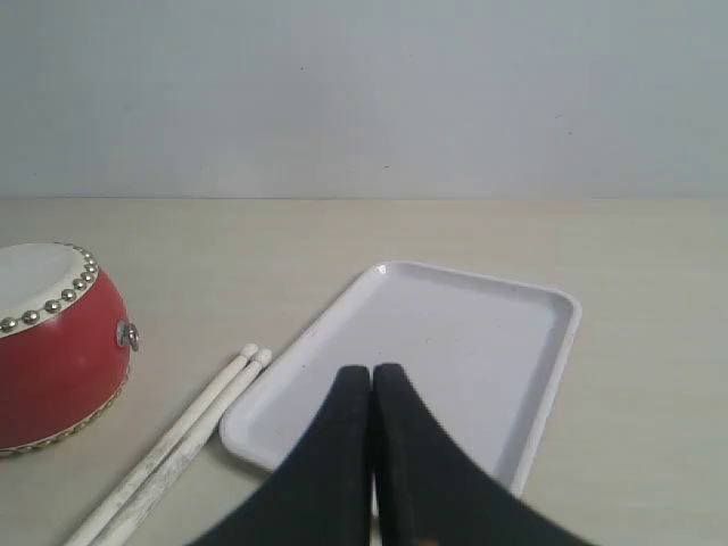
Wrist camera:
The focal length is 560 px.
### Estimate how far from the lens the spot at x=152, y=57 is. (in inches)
In this image, the depth of the spot at x=152, y=57 is roughly 24.7in.

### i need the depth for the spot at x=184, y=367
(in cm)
Looking through the camera, the spot at x=184, y=367 is about 43.8cm away.

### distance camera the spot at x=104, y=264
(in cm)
The camera is separated from the spot at x=104, y=264 by 59.7cm.

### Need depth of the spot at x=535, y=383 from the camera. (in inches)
In this image, the depth of the spot at x=535, y=383 is roughly 15.5in.

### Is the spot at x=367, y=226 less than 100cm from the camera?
yes

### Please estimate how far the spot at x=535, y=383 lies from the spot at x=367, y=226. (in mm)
Straight-line distance, the spot at x=535, y=383 to the spot at x=367, y=226: 285mm.

